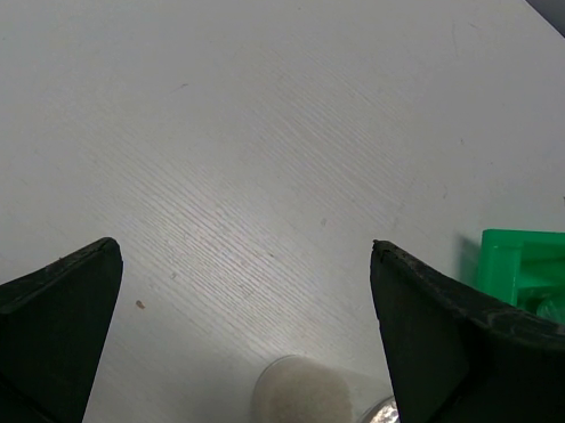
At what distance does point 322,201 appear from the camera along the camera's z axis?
365 millimetres

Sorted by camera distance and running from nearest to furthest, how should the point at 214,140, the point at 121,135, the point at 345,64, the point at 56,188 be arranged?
1. the point at 56,188
2. the point at 121,135
3. the point at 214,140
4. the point at 345,64

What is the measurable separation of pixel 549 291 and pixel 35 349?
1.276 ft

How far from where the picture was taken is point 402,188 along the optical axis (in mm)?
392

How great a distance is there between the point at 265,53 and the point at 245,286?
195mm

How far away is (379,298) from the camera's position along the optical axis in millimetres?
141

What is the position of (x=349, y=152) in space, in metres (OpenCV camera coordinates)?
(0.057, -0.050, 0.382)

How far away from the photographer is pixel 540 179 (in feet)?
1.464

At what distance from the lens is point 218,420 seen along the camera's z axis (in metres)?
0.307

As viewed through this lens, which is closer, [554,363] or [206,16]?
[554,363]

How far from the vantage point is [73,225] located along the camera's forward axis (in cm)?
30.0

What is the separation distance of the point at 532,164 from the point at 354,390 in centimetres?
28.2

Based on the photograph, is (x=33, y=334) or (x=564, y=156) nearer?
(x=33, y=334)

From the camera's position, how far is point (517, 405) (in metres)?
0.066

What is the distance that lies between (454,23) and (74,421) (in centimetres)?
47.4

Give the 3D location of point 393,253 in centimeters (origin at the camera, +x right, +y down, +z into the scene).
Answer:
(3.1, 1.2, 12.9)

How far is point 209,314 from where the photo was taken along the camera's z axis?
31.9 centimetres

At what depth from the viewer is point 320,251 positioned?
1.168 feet

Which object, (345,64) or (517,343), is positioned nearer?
(517,343)

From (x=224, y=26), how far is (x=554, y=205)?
35.5 cm

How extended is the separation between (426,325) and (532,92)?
0.454 metres

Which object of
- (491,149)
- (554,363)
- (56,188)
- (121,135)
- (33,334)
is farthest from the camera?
(491,149)

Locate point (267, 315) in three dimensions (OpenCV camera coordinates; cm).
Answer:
(-1.1, 7.6, 33.2)
